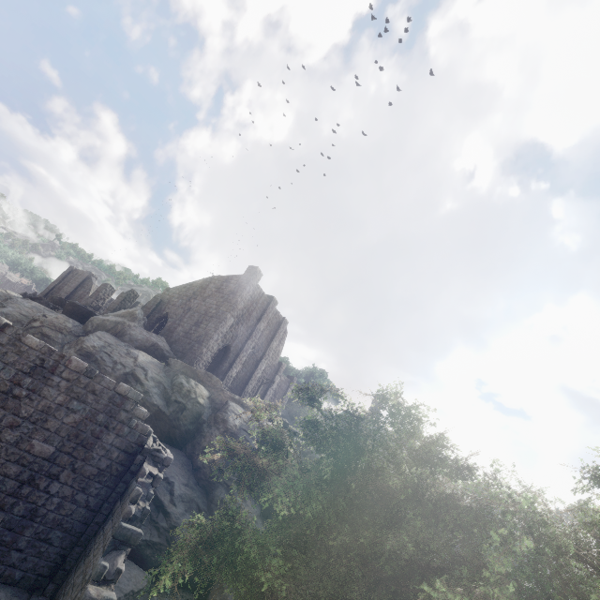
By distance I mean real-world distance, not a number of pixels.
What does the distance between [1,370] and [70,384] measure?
216cm

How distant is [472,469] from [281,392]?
113 feet

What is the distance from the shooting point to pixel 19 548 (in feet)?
33.2

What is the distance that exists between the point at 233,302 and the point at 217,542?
922 inches

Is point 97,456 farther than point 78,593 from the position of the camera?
Yes

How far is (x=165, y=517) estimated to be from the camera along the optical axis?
49.7 feet

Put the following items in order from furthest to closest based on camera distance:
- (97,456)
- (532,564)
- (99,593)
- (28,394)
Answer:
(97,456) → (28,394) → (99,593) → (532,564)

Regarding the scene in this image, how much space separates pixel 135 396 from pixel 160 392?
326 inches

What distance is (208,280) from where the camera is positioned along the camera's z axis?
33.3 metres

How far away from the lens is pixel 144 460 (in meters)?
12.1

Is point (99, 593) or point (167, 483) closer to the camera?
point (99, 593)

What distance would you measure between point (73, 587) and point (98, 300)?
1358 inches

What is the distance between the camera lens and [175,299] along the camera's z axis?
108ft

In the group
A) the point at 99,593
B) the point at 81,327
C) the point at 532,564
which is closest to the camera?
the point at 532,564

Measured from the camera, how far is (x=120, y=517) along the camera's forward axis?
9.77 meters

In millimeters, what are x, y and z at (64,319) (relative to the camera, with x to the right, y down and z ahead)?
(-17426, 1420, 22172)

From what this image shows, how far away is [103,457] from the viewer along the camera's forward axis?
11.8m

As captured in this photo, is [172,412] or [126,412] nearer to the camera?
[126,412]

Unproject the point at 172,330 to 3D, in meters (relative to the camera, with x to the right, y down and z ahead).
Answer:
(-12.91, 3.07, 30.27)

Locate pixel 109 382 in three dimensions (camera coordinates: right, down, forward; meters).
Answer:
(-7.86, 3.42, 12.37)

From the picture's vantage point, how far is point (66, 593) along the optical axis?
30.0 feet

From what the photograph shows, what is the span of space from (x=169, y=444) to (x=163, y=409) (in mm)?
2542

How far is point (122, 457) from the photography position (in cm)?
1216
